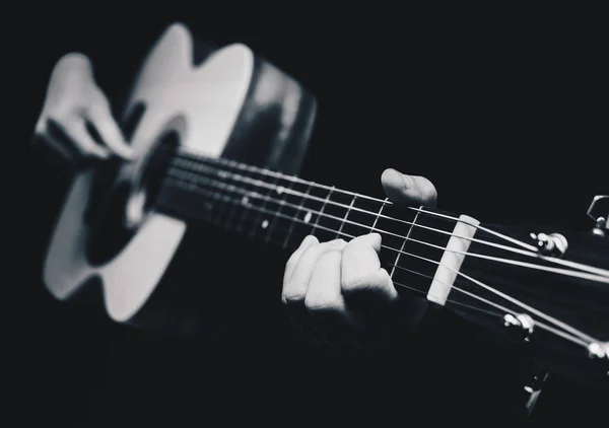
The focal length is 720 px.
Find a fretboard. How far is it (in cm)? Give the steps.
Pixel: (303, 213)
Edges: (165, 181), (444, 247)
Apparent span = √((444 - 165)² + (247 - 181)²) = 287 px
Actual span ≈ 22.8 cm
Depth = focal length · actual span / apparent span = 720 · 22.8 / 287 = 57.2 cm
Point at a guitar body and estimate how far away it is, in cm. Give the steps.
Pixel: (198, 124)
Edges: (60, 298), (261, 59)
Apparent span = √((261 - 60)² + (298 - 59)²) = 312 px
Actual span ≈ 32.7 cm
Depth = focal length · actual span / apparent span = 720 · 32.7 / 312 = 75.5 cm
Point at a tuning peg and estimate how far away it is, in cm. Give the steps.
Pixel: (599, 214)
Edges: (599, 235), (600, 195)
Apparent span = √((600 - 599)² + (235 - 195)²) = 40 px
Actual span ≈ 2.2 cm
Depth = focal length · actual span / apparent span = 720 · 2.2 / 40 = 39.6 cm
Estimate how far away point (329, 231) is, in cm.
52.9
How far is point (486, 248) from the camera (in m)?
0.43
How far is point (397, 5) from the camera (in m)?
0.74
